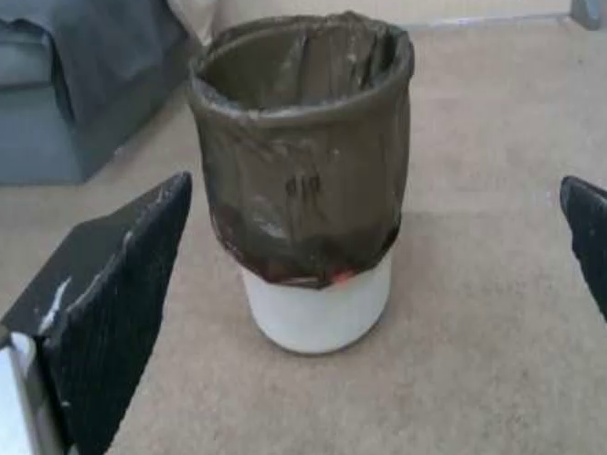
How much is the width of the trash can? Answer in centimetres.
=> 22.1cm
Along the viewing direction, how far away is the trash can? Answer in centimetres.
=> 44.1cm
